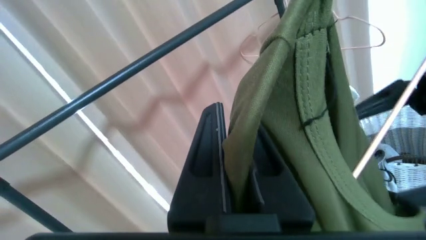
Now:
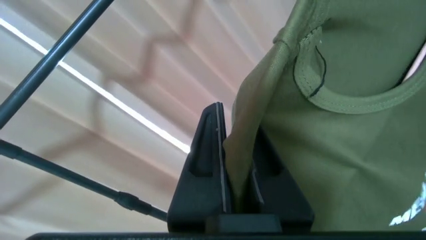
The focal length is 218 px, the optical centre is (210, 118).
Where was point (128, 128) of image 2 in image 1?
[113, 173]
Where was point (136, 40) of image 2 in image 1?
[144, 95]
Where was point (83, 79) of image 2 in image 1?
[86, 121]
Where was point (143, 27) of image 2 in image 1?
[153, 86]
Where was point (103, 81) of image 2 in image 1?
[105, 127]
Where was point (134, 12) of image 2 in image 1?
[149, 72]
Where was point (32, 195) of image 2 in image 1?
out of view
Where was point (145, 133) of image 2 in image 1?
[128, 181]
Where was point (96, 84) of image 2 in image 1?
[97, 128]
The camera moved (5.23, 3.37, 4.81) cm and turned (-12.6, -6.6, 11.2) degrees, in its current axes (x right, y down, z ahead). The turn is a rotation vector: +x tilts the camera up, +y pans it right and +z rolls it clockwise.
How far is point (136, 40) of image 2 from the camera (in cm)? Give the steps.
In image 1: (144, 95)
Lens distortion: small
With the camera's turn undone = (144, 95) rotated by (12.6, 6.6, -11.2) degrees = (160, 58)
Disparity in x = 160 - 136 = 24 px
Pixels from centre = 160 - 210 = -50 px
Depth = (focal length * move right - pixels from centre * move ahead) / disparity = (218 * 5.23 - (-50) * 4.81) / 24 = (1140.14 - (-240.5)) / 24 = 1380.64 / 24 = 57.5 cm
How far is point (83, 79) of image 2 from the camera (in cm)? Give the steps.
In image 1: (86, 121)
Lens distortion: small
With the camera's turn undone = (86, 121) rotated by (12.6, 6.6, -11.2) degrees = (114, 95)
Disparity in x = 114 - 83 = 31 px
Pixels from centre = 114 - 210 = -96 px
Depth = (focal length * move right - pixels from centre * move ahead) / disparity = (218 * 5.23 - (-96) * 4.81) / 31 = (1140.14 - (-461.76)) / 31 = 1601.9 / 31 = 51.7 cm
